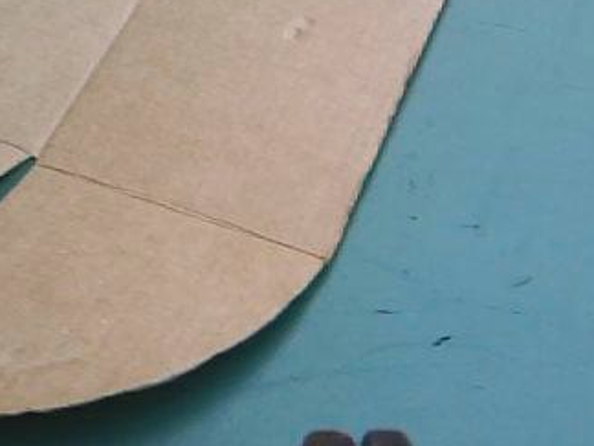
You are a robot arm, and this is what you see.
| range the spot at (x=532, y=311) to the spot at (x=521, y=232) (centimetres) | 2.7 |
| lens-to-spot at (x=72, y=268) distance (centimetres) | 26.5 |
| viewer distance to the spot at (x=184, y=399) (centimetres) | 24.8 |
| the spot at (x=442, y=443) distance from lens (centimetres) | 24.4 |
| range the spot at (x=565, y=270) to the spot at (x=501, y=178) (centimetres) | 3.6 |
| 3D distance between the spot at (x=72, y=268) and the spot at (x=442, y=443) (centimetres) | 11.6 |
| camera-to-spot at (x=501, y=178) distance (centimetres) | 28.7 |
